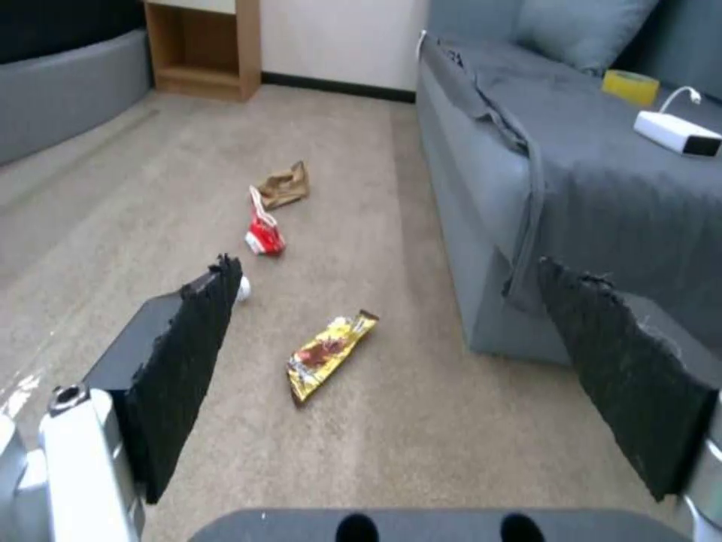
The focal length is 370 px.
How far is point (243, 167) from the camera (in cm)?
120.1
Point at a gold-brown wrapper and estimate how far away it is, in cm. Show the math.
Position in the image: (314, 362)
Edge pixels: (290, 386), (365, 311)
Apparent span = sqrt((365 - 290)**2 + (386 - 311)**2) = 106 px
True span ~ 19.9 cm
Depth = focal length * true span / apparent span = 370 * 19.9 / 106 = 69.5 cm
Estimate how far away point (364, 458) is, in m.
0.544
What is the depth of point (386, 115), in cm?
176.8
